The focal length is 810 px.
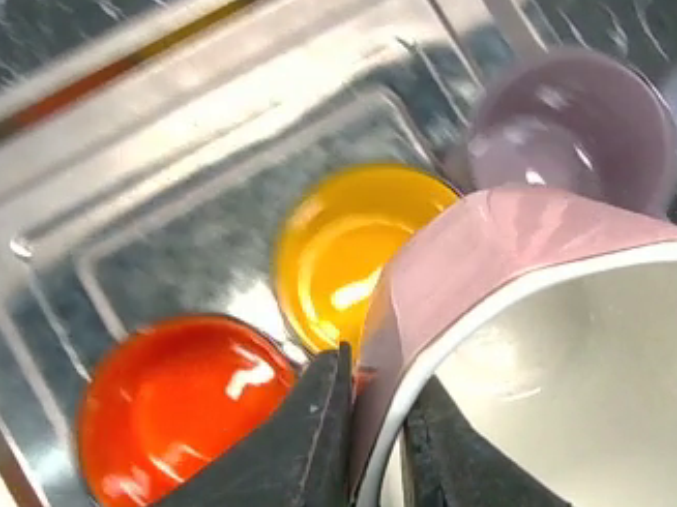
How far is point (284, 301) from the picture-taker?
314 millimetres

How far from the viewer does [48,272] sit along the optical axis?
39.8 centimetres

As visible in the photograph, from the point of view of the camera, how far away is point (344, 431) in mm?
118

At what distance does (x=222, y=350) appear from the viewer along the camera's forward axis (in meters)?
0.316

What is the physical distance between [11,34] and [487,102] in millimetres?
244

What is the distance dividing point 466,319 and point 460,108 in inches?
12.33

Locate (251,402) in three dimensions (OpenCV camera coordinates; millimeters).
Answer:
(-34, 58, 320)

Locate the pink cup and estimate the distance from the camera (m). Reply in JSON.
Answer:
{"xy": [651, 388], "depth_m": 0.163}

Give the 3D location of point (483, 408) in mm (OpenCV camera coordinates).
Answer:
(35, 37, 193)

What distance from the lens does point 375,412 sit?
0.121 metres

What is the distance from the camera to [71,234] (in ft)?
1.315

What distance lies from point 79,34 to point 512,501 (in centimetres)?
39.0

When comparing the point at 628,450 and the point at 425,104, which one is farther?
the point at 425,104

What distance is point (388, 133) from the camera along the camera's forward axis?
410 millimetres

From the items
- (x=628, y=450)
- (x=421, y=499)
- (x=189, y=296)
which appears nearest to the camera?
(x=421, y=499)

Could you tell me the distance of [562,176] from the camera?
1.285 feet

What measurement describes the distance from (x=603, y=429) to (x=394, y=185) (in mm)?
172

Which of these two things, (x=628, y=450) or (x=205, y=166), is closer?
(x=628, y=450)
